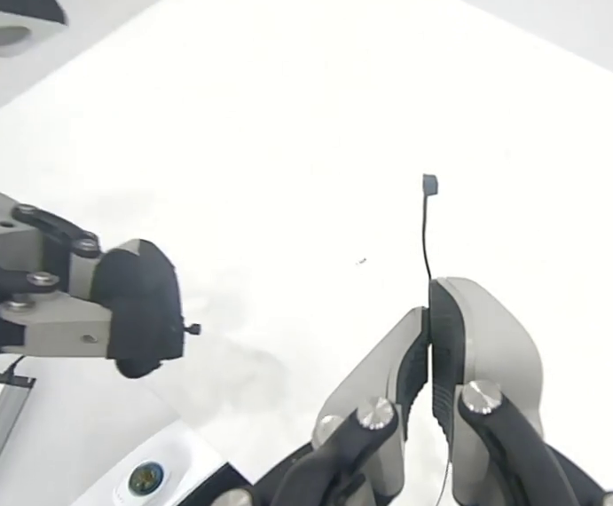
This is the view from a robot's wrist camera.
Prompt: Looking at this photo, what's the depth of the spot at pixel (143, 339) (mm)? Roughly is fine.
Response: Roughly 194 mm from the viewpoint.

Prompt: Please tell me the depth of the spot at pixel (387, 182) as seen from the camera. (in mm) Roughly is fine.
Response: It's about 436 mm away.

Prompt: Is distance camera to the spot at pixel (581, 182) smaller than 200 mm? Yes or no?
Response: no

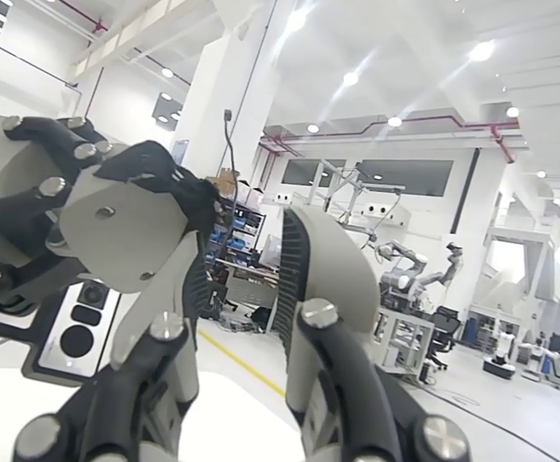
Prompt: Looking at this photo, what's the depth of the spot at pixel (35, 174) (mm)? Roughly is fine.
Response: Roughly 133 mm from the viewpoint.

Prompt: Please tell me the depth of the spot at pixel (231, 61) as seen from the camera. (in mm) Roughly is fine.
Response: It's about 4676 mm away.

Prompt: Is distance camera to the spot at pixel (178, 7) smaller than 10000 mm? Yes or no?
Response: yes

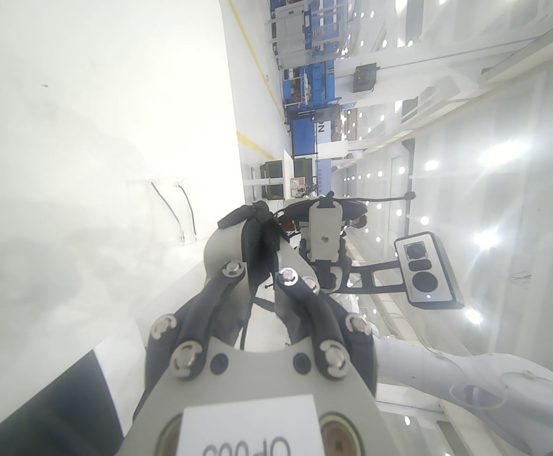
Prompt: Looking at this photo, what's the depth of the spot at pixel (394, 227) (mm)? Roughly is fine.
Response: Roughly 5848 mm from the viewpoint.

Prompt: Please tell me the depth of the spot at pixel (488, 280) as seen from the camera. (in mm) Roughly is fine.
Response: It's about 3534 mm away.

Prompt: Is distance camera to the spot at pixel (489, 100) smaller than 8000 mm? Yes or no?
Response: yes

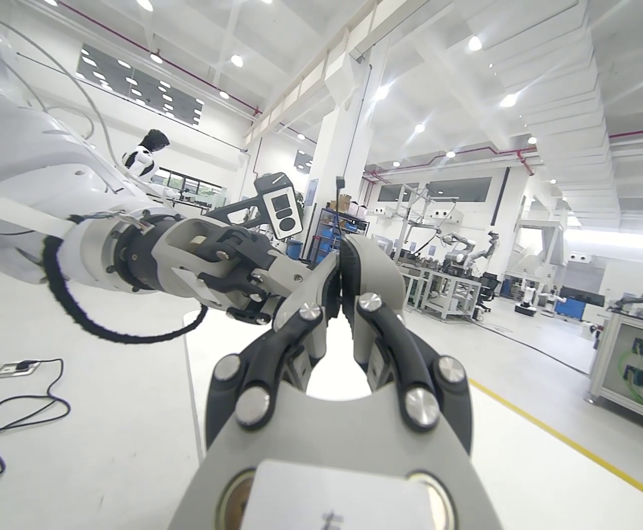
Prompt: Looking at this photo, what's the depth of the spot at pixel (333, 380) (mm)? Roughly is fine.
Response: Roughly 446 mm from the viewpoint.

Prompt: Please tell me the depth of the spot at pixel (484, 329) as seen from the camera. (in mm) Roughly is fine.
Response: It's about 3832 mm away.

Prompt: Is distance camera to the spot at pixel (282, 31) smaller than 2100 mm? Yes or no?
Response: no

